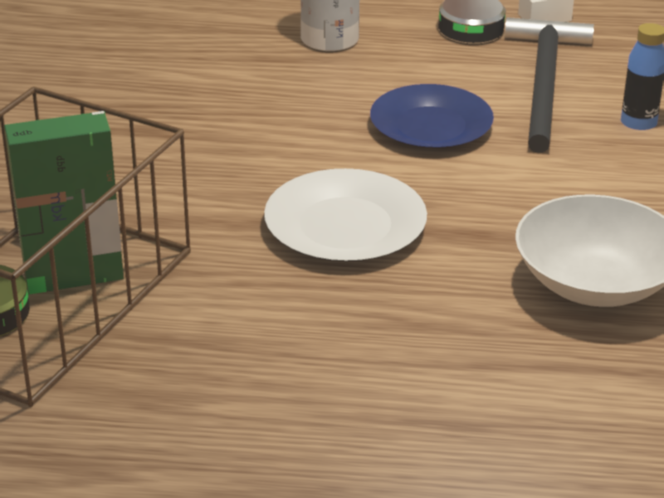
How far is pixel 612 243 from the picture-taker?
1.590 metres

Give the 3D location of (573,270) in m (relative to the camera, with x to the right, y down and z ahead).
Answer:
(0.245, 0.022, 1.564)

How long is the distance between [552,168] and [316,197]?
0.894 ft

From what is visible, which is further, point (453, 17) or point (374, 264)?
point (453, 17)

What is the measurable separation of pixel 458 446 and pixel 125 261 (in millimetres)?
369

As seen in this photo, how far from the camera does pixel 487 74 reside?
6.243 ft

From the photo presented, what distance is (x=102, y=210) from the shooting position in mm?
1499

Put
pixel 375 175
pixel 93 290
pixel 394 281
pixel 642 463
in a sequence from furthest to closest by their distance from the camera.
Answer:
pixel 375 175 > pixel 394 281 > pixel 93 290 > pixel 642 463

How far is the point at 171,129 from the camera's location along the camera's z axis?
4.952 ft

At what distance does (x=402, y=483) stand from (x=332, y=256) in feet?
1.030

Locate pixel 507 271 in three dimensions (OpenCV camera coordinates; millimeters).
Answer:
(178, 23, 1569)

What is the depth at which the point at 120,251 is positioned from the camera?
1.533 meters

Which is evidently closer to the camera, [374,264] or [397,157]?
[374,264]

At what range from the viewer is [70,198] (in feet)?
4.861

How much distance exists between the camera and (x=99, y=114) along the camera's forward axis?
1.474m

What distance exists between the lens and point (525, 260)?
150.3 centimetres

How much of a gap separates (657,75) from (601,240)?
26.6 centimetres
